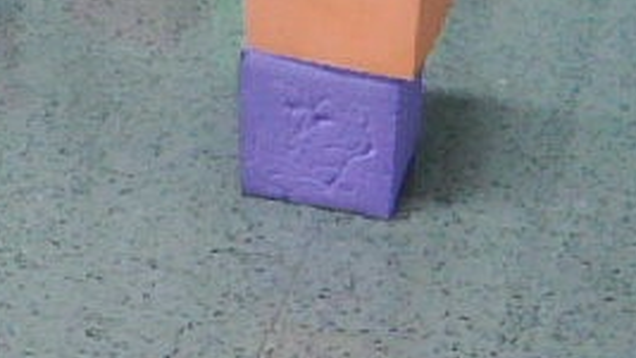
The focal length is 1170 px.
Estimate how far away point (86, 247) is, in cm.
41.8
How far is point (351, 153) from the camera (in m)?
0.422
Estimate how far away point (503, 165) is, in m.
0.469
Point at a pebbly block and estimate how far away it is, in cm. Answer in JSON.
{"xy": [327, 134], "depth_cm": 42.0}
